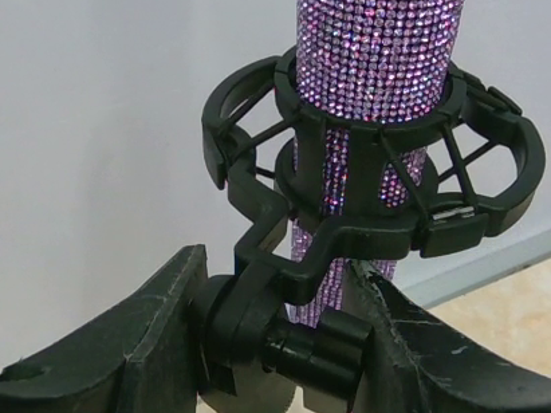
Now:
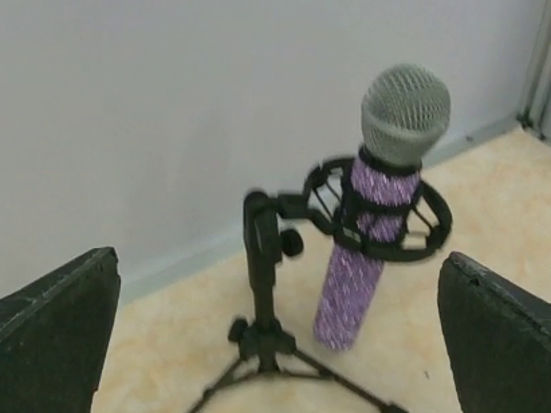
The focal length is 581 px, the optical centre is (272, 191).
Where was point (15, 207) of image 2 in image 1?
out of view
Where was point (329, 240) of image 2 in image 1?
hidden
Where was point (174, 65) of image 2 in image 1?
[181, 145]
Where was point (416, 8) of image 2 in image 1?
[533, 60]
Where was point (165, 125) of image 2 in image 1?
[170, 219]
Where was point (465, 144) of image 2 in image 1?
out of view
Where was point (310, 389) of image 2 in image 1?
out of view
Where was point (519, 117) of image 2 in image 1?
out of view
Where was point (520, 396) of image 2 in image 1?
on the gripper
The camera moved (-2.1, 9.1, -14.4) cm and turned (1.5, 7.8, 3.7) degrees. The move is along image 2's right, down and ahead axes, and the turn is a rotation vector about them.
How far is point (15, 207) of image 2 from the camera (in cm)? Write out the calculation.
Match in image 1: out of view, so can't triangulate
Estimated depth ≈ 47.2 cm
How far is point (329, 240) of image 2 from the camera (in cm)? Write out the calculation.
Match in image 1: hidden, so can't triangulate
Estimated depth ≈ 59.4 cm
